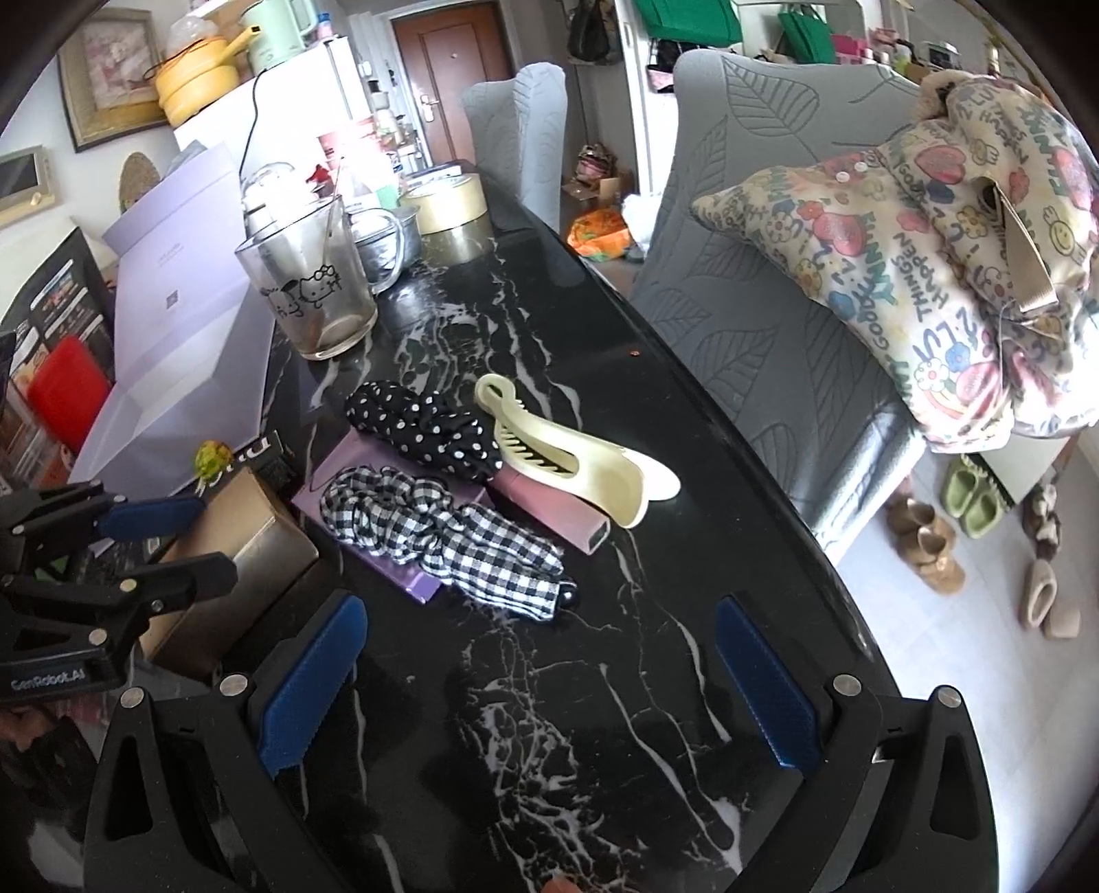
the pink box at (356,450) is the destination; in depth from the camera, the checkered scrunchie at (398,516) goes farther
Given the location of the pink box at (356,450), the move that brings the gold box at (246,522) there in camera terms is 1.5 inches to the right, 1.2 inches up and 1.6 inches forward.
